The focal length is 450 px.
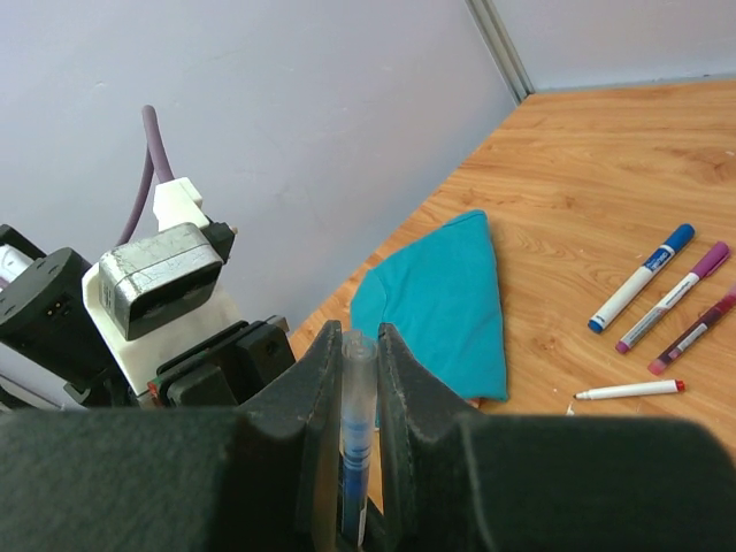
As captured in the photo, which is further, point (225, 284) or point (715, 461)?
point (225, 284)

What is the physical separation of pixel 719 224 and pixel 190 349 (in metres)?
0.497

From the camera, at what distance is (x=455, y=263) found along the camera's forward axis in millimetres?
596

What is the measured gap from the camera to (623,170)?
1.871 feet

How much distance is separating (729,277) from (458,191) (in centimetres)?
44.7

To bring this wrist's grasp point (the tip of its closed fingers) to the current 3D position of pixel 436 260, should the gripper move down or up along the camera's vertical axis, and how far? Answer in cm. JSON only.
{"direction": "up", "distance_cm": 3.7}

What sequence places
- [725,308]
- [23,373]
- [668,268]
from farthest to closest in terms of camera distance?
[23,373] → [668,268] → [725,308]

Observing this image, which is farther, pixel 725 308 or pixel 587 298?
pixel 587 298

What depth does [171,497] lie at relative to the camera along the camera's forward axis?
1.19 inches

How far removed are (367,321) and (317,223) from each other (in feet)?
0.874

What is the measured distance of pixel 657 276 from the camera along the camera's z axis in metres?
0.441

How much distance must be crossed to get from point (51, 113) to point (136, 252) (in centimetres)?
60.1

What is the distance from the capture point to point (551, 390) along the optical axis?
1.405 ft

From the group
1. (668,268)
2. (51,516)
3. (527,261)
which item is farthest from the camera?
(527,261)

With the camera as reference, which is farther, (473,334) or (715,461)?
(473,334)

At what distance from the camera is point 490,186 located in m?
0.733

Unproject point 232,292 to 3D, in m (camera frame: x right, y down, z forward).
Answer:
(-0.234, 0.034, 0.794)

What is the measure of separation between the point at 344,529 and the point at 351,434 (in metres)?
0.066

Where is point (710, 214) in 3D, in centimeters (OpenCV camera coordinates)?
(35.3, -6.0, 45.3)

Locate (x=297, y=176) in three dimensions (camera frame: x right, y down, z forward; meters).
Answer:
(-0.118, -0.169, 0.780)

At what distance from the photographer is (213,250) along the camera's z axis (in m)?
0.185

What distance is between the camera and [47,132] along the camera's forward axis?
61.6cm

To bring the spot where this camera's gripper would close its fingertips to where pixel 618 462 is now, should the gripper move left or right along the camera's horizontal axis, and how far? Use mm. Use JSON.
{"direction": "right", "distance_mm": 24}

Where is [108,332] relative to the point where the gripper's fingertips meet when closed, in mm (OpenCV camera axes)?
(-101, 5, 37)

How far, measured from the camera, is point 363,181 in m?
0.835

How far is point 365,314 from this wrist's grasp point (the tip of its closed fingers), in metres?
0.494

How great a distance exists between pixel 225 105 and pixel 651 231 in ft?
2.012
